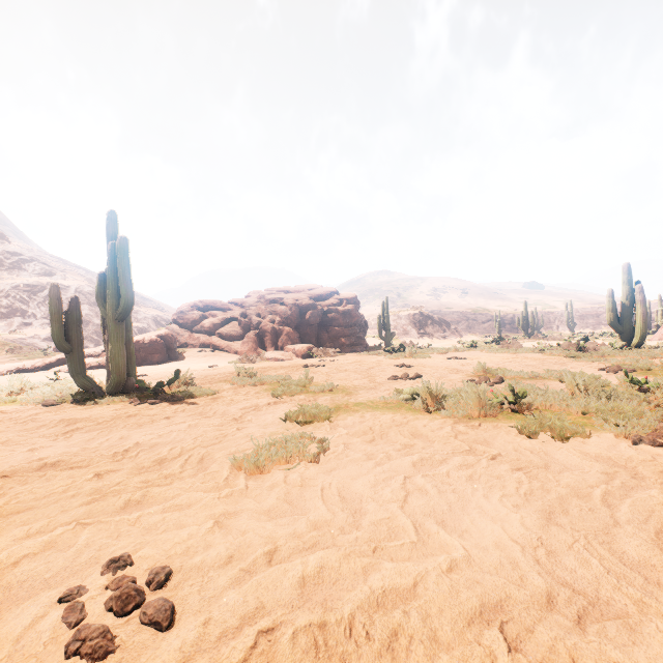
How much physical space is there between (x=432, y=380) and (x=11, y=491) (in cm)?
624

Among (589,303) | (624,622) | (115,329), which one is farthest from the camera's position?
(589,303)

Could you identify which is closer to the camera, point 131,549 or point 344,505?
point 131,549

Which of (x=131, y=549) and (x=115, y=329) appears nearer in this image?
(x=131, y=549)

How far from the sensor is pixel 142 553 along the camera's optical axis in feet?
5.14

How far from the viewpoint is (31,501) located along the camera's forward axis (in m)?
2.20

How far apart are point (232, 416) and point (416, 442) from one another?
2.50 metres

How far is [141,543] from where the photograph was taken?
5.50ft

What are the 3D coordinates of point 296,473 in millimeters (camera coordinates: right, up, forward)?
(-250, -1026, 2387)

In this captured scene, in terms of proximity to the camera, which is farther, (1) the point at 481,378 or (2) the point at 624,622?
(1) the point at 481,378

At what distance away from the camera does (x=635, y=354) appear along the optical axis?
923 centimetres

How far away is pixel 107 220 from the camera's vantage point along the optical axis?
7.04 meters

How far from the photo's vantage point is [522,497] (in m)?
1.97

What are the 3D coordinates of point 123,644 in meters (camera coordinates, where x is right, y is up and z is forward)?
(-0.69, -1.05, 1.11)

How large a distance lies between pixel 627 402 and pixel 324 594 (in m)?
4.20

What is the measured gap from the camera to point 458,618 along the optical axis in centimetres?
115

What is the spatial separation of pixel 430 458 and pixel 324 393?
351cm

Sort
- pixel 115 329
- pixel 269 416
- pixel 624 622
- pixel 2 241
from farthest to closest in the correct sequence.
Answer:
pixel 2 241, pixel 115 329, pixel 269 416, pixel 624 622

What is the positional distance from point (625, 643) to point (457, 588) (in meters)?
0.50

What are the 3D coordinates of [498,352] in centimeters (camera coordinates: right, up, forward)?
(651, -83, 1289)

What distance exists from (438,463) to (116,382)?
6.24 m

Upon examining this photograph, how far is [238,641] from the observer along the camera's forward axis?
1.09 metres

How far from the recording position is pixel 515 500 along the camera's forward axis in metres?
1.93
